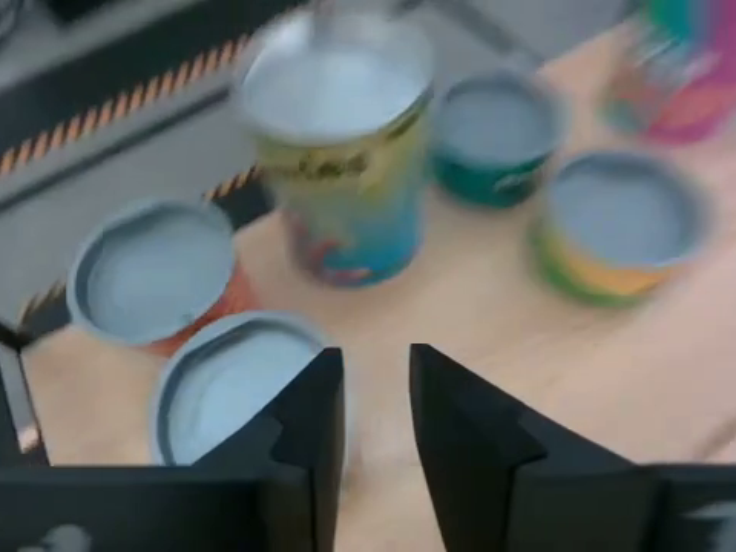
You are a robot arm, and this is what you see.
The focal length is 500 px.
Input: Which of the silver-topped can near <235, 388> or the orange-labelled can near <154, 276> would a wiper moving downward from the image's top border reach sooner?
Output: the orange-labelled can
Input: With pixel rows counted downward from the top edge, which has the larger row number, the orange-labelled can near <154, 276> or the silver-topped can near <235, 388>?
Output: the silver-topped can
